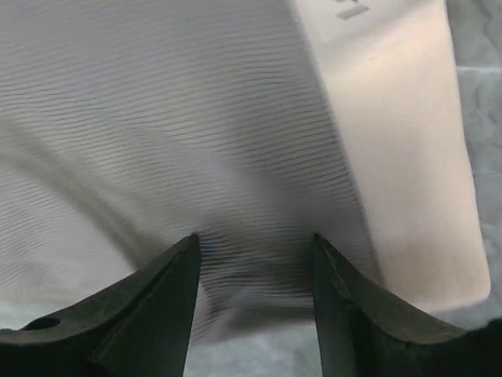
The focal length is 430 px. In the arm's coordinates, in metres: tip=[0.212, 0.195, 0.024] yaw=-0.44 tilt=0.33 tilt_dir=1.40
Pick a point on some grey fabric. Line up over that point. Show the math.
Grey fabric: at (130, 99)
Spot straight below the gripper: (257, 228)
Gap right in the image ≈ -0.040 m
Gap up in the image ≈ 0.049 m
Image right, in the arm's axes = (cos(yaw), sin(yaw)) = (cos(-0.44), sin(-0.44)) = (0.905, -0.426)
Image up, in the arm's axes = (-sin(yaw), cos(yaw)) = (0.426, 0.905)
Move = gap right · image right + gap up · image up = -0.040 · (0.905, -0.426) + 0.049 · (0.426, 0.905) = (-0.015, 0.061) m
Goal = tip + move = (0.212, 0.195) + (-0.015, 0.061) = (0.197, 0.256) m
Distance to move = √((-0.015)² + 0.061²) = 0.063 m
Lined up before the move (within 0.02 m)? 0.063 ≥ 0.02, so no
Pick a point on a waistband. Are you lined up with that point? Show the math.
Waistband: at (401, 155)
Spot straight below the gripper: (257, 228)
Gap right in the image ≈ 0.047 m
Gap up in the image ≈ 0.033 m
Image right, in the arm's axes = (cos(yaw), sin(yaw)) = (cos(-0.44), sin(-0.44)) = (0.905, -0.426)
Image up, in the arm's axes = (-sin(yaw), cos(yaw)) = (0.426, 0.905)
Move = gap right · image right + gap up · image up = 0.047 · (0.905, -0.426) + 0.033 · (0.426, 0.905) = (0.057, 0.010) m
Goal = tip + move = (0.212, 0.195) + (0.057, 0.010) = (0.269, 0.205) m
Distance to move = √(0.057² + 0.010²) = 0.058 m
Lined up (within 0.02 m)? 0.058 ≥ 0.02, so no
